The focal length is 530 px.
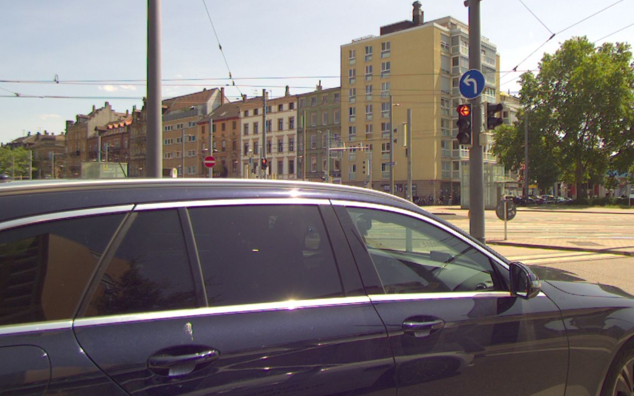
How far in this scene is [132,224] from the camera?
1.98 meters

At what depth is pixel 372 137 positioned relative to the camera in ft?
244

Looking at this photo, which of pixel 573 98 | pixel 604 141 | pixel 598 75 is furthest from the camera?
pixel 604 141

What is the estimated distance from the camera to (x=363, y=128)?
248ft

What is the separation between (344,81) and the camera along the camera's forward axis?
7753cm

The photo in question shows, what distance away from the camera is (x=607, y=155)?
233ft

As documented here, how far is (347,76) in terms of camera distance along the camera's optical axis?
78148 millimetres

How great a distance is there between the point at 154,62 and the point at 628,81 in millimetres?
67900

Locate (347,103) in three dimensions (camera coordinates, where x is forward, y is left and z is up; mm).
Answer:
(77649, -4405, 13395)

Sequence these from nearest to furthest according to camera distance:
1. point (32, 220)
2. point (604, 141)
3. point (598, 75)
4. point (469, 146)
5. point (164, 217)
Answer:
point (32, 220)
point (164, 217)
point (598, 75)
point (604, 141)
point (469, 146)

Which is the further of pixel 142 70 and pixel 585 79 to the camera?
pixel 585 79

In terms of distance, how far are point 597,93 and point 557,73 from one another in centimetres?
814

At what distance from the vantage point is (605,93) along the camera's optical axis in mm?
57508

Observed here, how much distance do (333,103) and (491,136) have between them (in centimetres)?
2400

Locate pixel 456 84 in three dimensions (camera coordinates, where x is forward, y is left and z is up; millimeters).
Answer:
(11120, -2935, 2304)

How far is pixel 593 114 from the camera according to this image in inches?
2433

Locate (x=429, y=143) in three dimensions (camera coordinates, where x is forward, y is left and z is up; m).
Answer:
(68.29, -14.53, 6.71)

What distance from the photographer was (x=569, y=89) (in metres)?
63.0

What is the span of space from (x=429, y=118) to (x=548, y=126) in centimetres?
1414

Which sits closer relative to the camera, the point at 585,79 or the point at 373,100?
the point at 585,79

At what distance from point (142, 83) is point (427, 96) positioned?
62593 mm

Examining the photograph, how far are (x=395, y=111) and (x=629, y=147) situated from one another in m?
28.3

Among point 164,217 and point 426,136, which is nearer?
point 164,217
